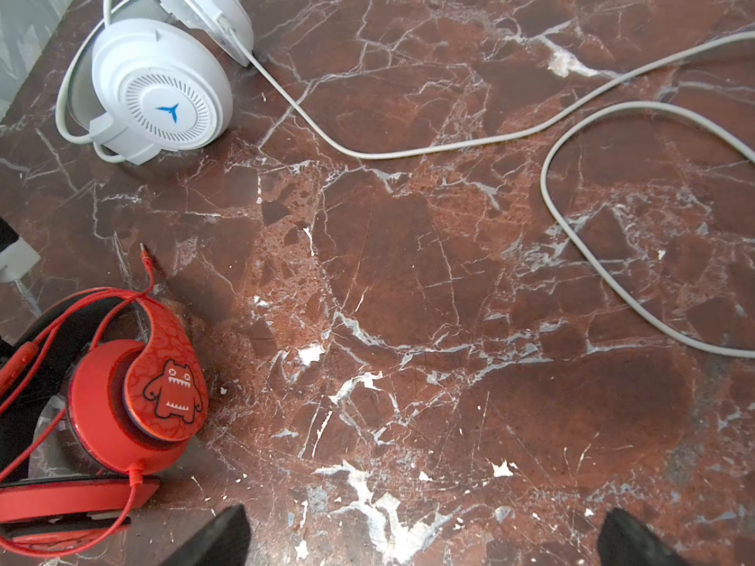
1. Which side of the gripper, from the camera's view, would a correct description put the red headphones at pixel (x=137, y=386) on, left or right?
Left.
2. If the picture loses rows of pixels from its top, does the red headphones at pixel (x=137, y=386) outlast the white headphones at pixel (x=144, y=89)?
Yes.
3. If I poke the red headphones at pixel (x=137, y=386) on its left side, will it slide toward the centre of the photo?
Yes.
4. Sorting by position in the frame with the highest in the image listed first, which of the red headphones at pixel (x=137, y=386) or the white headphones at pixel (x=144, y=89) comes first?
The white headphones.
